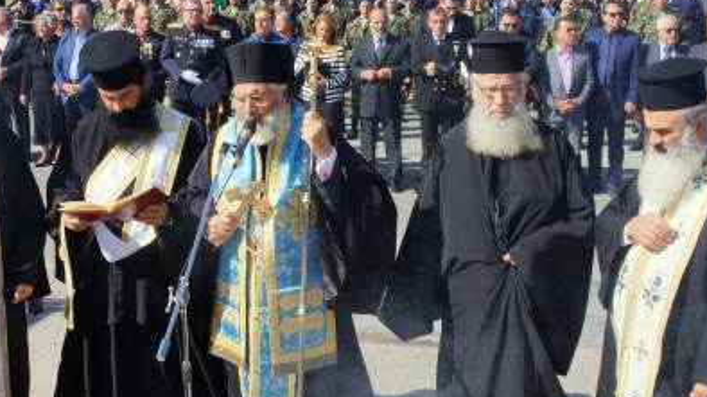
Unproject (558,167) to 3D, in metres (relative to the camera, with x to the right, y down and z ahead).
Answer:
(0.83, -0.12, 4.51)

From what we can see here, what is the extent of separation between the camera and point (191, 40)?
11.6m

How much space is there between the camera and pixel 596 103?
37.1 ft

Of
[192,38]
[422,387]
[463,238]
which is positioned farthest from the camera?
[192,38]

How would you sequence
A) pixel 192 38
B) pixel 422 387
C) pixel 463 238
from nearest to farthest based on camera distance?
1. pixel 463 238
2. pixel 422 387
3. pixel 192 38

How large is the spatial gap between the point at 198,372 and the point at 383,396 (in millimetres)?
1366

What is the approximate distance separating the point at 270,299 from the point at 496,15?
1468 cm

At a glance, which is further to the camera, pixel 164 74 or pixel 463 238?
pixel 164 74

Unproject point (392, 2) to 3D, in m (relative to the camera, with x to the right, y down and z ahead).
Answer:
(0.55, -2.79, 16.00)

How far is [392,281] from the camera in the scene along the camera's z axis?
15.7 ft

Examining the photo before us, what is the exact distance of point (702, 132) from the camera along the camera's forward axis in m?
4.12

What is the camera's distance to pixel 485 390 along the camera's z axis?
14.7 feet

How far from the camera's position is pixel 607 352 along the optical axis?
4452mm

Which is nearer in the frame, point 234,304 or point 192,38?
point 234,304

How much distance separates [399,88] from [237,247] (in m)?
7.42

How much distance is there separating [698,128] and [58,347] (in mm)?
4308

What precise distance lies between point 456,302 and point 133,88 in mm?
1658

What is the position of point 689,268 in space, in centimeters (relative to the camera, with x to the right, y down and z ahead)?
(122, 25, 405)

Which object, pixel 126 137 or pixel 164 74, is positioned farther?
pixel 164 74

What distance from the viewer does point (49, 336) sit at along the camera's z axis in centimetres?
709

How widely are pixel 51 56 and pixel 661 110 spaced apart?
33.0ft

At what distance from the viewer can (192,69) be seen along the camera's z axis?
1141cm

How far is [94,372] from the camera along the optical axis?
5.09 meters
